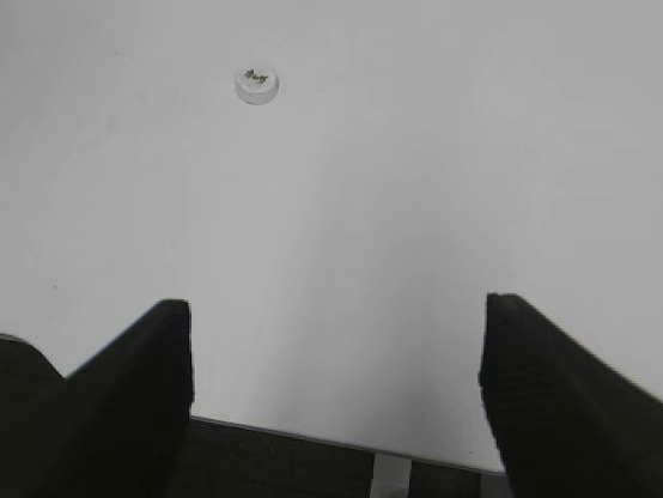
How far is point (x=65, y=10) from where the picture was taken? Approx. 43.5 cm
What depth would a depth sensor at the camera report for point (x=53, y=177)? Approx. 37.8 cm
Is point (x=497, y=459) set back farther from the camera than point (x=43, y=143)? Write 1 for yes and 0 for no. 0
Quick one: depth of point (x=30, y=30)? Approx. 42.5 cm
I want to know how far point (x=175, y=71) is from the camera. Approx. 41.9 cm
